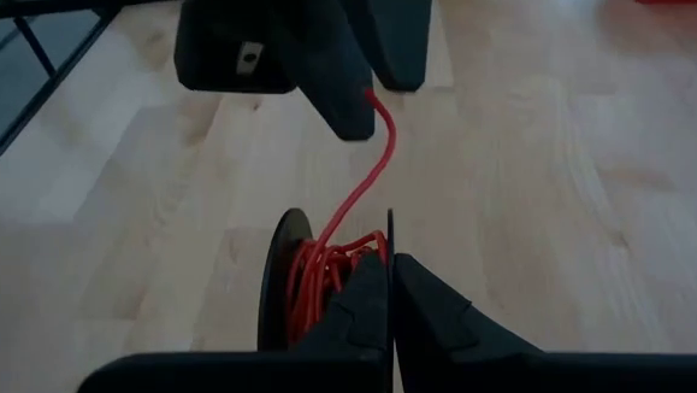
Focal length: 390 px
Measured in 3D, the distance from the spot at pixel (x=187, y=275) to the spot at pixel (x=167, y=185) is 9 centimeters.
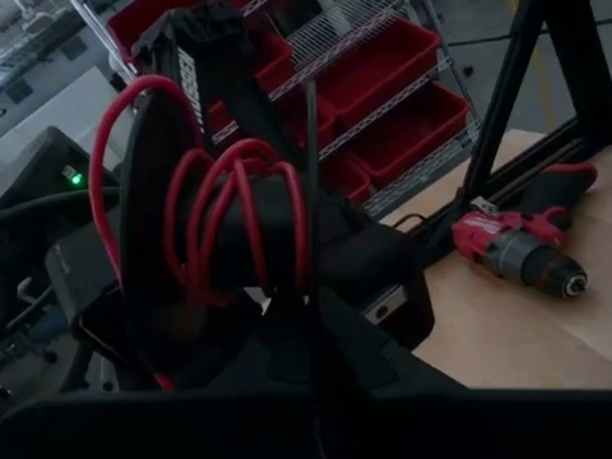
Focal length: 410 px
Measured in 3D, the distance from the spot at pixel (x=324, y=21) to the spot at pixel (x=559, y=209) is 185 centimeters.
